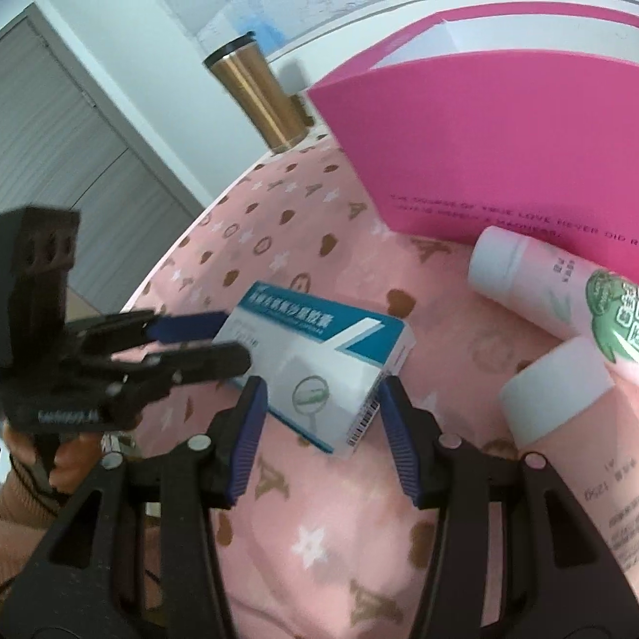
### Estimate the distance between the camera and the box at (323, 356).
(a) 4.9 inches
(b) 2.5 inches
a

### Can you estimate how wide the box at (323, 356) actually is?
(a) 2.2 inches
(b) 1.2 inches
a

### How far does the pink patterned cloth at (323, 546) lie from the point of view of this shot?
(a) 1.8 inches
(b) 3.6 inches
b

